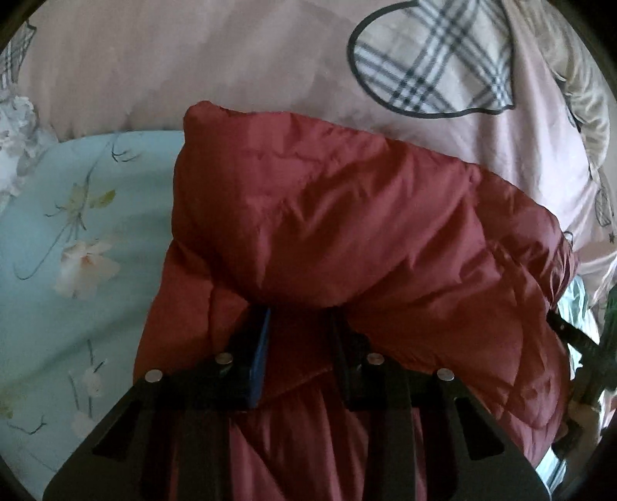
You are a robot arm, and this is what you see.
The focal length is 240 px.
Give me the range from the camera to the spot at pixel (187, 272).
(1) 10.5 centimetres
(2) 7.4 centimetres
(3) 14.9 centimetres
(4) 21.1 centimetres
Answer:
1
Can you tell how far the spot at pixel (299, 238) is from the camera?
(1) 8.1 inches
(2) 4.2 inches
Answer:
2
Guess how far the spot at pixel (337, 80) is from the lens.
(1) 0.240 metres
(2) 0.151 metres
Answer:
2
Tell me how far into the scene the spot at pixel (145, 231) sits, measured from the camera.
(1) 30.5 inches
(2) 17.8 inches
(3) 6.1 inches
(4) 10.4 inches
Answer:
3
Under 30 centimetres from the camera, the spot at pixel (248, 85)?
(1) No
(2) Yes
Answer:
2
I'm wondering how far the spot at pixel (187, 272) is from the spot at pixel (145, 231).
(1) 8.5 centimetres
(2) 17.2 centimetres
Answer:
1
